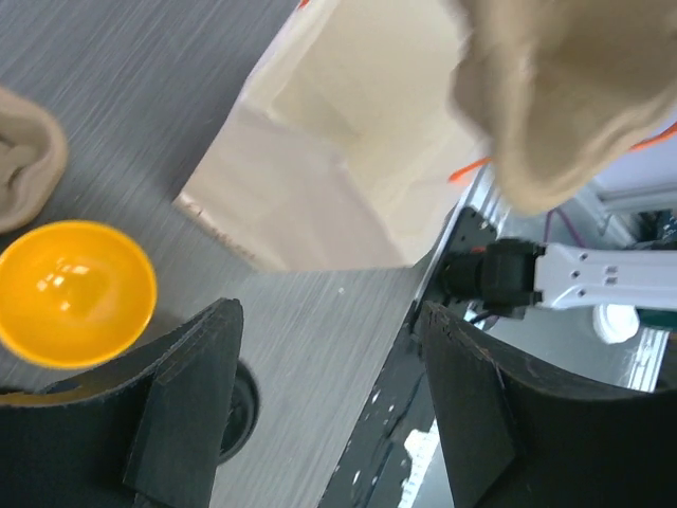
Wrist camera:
The point at 63,185 sits thirty-six centimetres from the camera.
From the lens, the point at 87,157 is about thirty-seven centimetres away.
The 3D distance between the point at 87,157 and the point at 119,70 comes to nine centimetres.
The depth of the point at 219,367 is twelve centimetres.
The distance of the point at 144,127 from the point at 63,185 is about nine centimetres.
The estimated distance from the point at 115,87 to the point at 219,367 is thirty-seven centimetres.
The camera is separated from the point at 115,87 by thirty-eight centimetres.
